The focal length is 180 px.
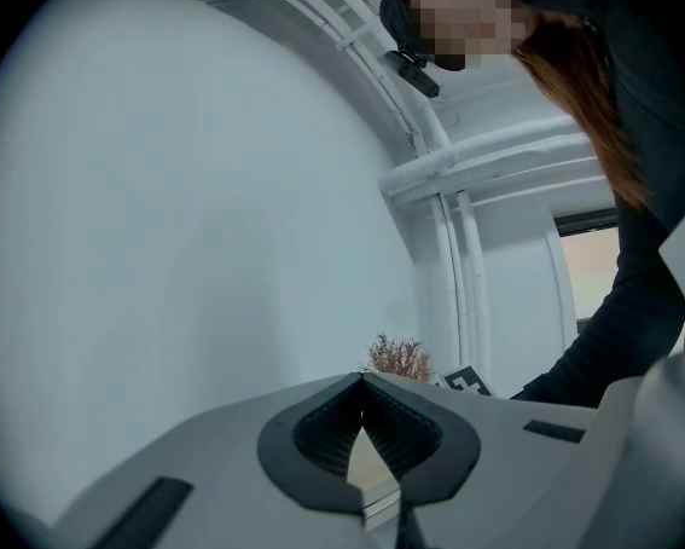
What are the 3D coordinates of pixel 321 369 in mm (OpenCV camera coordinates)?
(-78, 339, 605)

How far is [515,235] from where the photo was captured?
3.138 ft

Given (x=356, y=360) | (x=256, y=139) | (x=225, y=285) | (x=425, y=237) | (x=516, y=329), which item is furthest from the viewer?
(x=425, y=237)

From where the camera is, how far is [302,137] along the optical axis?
29.04 inches

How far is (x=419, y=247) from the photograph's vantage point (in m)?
1.42

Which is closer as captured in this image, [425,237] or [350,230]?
[350,230]

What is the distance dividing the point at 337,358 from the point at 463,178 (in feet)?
4.23

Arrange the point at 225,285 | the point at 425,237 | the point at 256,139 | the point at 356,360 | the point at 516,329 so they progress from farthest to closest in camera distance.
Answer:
the point at 425,237
the point at 516,329
the point at 356,360
the point at 256,139
the point at 225,285

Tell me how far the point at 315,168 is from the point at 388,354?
81.0 cm

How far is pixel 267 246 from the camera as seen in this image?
55.5 cm

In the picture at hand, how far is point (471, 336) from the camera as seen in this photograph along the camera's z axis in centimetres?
93.2

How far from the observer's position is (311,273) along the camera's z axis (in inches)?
25.87

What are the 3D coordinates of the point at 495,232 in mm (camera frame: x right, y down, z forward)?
(1094, -320, 1047)

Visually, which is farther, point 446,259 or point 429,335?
point 429,335

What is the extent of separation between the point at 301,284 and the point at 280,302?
0.10 m

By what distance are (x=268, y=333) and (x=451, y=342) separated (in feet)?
3.32

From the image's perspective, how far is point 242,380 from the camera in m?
0.41

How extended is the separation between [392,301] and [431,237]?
712 mm

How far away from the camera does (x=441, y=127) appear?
946 mm

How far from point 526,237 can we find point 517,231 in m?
0.07

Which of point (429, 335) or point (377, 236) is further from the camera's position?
point (429, 335)

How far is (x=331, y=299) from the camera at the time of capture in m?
0.71

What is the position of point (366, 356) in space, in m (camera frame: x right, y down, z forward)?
(0.109, 0.380, 0.793)
